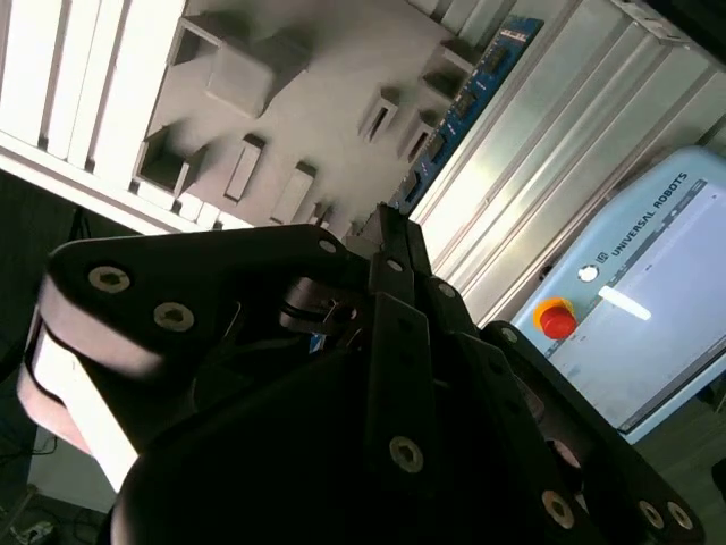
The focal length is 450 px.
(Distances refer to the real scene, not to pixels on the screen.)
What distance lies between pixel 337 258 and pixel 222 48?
0.147 m

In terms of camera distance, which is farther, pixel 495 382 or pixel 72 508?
pixel 72 508

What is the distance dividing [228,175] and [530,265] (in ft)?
0.937

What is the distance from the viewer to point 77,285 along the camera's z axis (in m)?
0.071

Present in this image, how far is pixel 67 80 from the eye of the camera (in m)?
0.352

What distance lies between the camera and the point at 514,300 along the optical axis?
44.7 cm

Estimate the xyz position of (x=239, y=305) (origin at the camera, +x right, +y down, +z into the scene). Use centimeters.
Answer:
(-2.7, 0.8, 10.1)

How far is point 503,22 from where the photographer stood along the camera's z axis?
0.322 metres

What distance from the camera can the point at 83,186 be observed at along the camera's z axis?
0.404 metres

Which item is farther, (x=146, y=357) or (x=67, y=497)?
(x=67, y=497)

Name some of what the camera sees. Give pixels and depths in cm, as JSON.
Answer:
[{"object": "stick", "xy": [471, 98], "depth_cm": 15.6}, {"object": "fixture", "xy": [307, 102], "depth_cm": 34.9}]

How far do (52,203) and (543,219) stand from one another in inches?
55.16

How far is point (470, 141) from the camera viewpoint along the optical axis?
36.8 centimetres

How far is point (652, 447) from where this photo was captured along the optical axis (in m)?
1.814

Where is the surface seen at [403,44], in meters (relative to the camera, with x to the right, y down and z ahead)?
(0.030, -0.163, 0.326)

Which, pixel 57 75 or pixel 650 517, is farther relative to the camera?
pixel 57 75

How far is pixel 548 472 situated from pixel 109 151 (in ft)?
1.372

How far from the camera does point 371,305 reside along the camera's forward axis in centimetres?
10.1
